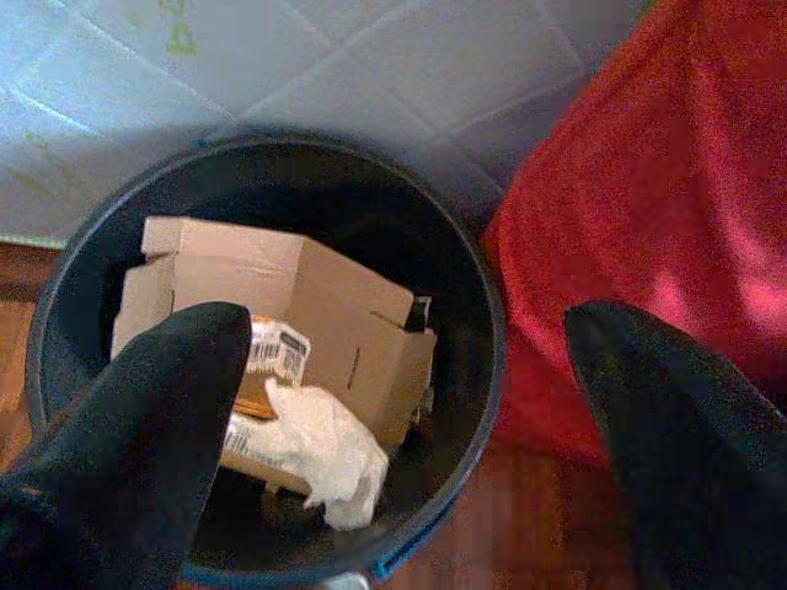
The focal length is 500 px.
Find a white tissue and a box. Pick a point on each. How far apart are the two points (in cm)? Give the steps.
White tissue: pixel (332, 451), depth ≈ 36.9 cm
Box: pixel (290, 279), depth ≈ 40.6 cm
Difference in the image plane ≈ 13.5 cm
Depth difference = 40.6 - 36.9 = 3.7 cm
Total distance = √(difference in the image plane² + depth difference²) = √(13.5² + 3.7²) = 14.0 cm
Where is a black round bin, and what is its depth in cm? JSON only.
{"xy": [353, 187], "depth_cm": 38.9}
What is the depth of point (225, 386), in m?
0.09
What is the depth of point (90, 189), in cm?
47.1
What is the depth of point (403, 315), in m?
0.38
